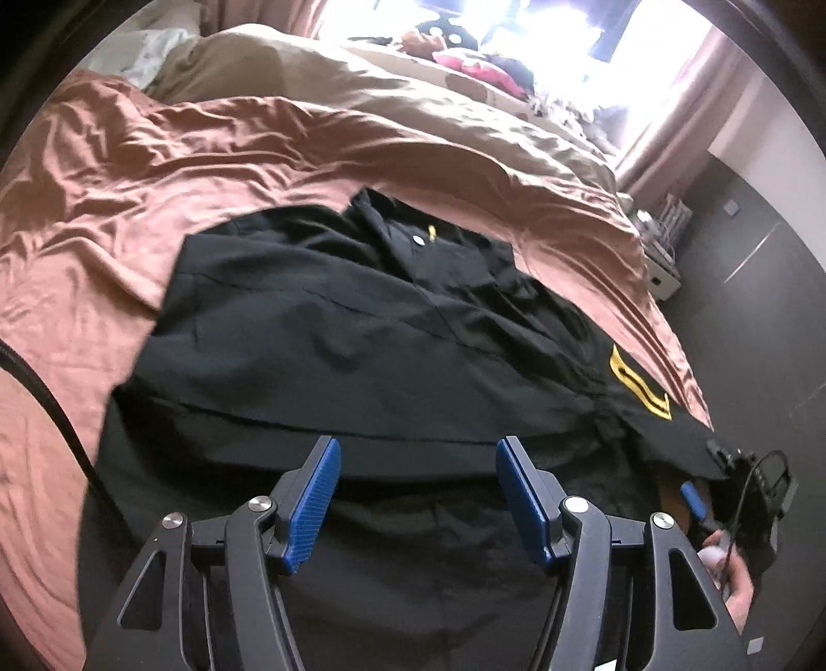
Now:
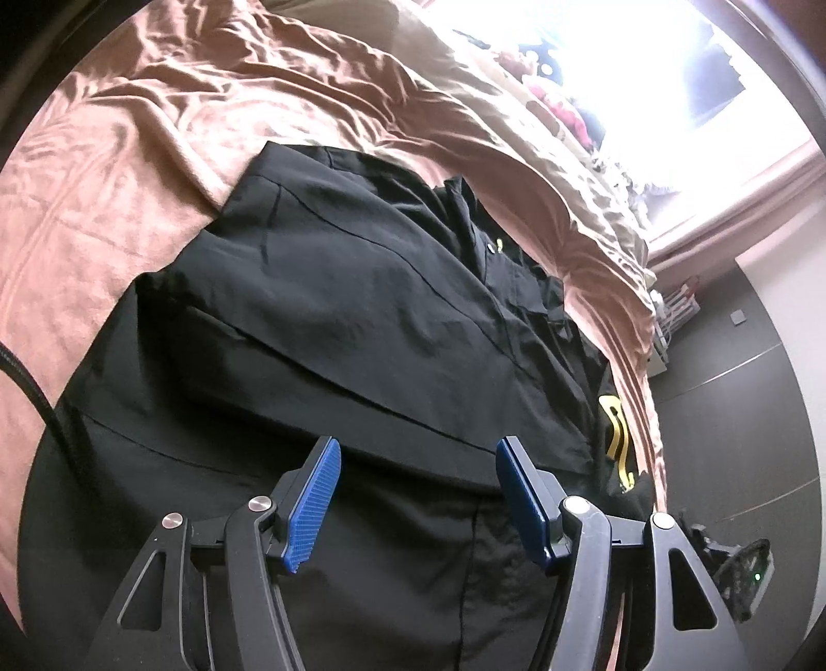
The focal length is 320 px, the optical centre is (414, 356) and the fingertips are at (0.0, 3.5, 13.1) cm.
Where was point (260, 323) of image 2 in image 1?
[198, 393]
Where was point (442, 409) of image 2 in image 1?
[376, 414]
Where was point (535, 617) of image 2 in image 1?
[532, 597]
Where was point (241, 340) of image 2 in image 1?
[186, 411]
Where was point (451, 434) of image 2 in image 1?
[389, 436]
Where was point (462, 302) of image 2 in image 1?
[385, 307]
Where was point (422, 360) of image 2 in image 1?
[345, 377]
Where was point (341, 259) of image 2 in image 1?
[255, 315]
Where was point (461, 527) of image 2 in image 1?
[421, 520]
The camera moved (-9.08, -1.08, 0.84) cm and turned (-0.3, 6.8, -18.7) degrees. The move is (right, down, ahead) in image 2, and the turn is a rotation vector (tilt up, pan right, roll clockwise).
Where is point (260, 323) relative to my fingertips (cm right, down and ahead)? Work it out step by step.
In image 1: (198, 393)
Lens distortion: too large to triangulate
Depth by eye ~ 16.1 cm
Right of the camera ~ -8.5 cm
Down from the camera ~ -1.8 cm
From the fingertips = (right, down, depth) - fingertips = (-8.5, -1.8, 16.1) - (0.0, 3.5, 13.1) = (-8.5, -5.3, 3.0) cm
Between the fingers? no
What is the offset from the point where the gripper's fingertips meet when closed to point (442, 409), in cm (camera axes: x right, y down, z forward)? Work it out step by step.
In image 1: (376, 414)
Lens distortion: small
Corrected for the turn = (376, 414) rotated by (0.3, -6.8, 18.7) degrees = (321, 392)
Disparity in x = 321 - 442 = -121 px
Pixels from centre = 321 - 414 = -93 px
Depth = (focal length * move right - pixels from centre * move ahead) / disparity = (320 * (-9.08) - (-93) * 0.84) / (-121) = (-2905.6 - (-78.12)) / (-121) = -2827.48 / (-121) = 23.4 cm
Right of the camera = (x - centre x) * depth / focal length = (442 - 414) * 23.4 / 320 = 2.0 cm
Down from the camera = (y - centre y) * depth / focal length = (409 - 356) * 23.4 / 320 = 3.9 cm
From the fingertips = (right, down, depth) - fingertips = (2.0, 3.9, 23.4) - (0.0, 3.5, 13.1) = (2.0, 0.4, 10.3) cm
Between the fingers? no
